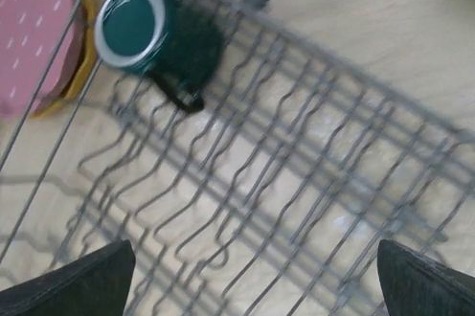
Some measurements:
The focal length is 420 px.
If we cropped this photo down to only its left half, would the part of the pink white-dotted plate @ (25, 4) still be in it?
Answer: yes
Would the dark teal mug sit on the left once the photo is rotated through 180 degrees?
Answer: no
